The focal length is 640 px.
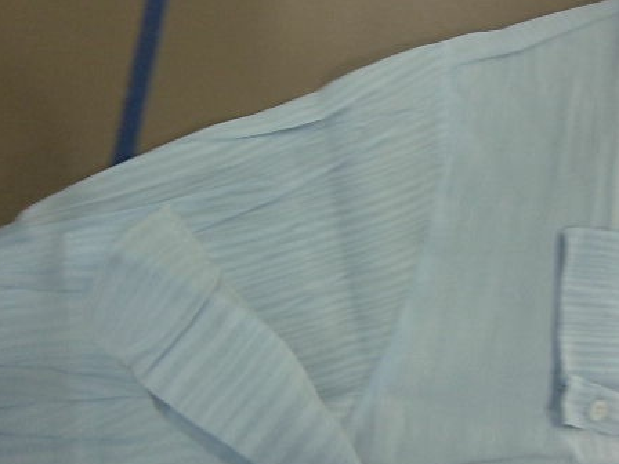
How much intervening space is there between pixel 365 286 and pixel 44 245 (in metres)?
0.155

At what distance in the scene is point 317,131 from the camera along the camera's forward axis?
33.0 cm

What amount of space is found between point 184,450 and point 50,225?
0.114m

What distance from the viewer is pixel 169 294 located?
0.239m

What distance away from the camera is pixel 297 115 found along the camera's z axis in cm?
32.7

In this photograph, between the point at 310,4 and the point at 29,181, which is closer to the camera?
the point at 29,181

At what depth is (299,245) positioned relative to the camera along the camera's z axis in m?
0.325

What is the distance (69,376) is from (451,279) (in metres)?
0.197

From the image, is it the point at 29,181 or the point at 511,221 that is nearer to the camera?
the point at 29,181

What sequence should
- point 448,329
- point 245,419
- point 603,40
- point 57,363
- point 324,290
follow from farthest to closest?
1. point 603,40
2. point 448,329
3. point 324,290
4. point 57,363
5. point 245,419

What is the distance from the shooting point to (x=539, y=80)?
1.240 ft

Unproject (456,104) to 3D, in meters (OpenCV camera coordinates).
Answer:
(0.083, -0.072, 0.358)

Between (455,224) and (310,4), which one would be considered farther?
(455,224)

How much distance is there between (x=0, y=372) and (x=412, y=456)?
0.201 metres

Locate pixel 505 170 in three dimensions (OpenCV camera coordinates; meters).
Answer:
(0.113, -0.036, 0.367)

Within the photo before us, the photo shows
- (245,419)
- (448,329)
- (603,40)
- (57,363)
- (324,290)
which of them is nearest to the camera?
(245,419)

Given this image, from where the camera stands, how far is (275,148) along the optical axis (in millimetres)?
323

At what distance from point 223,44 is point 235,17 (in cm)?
1.6

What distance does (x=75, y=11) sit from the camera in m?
0.293

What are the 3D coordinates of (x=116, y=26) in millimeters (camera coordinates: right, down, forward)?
(-90, -96, 299)

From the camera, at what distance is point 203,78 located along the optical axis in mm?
312

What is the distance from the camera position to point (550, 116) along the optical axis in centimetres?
37.9
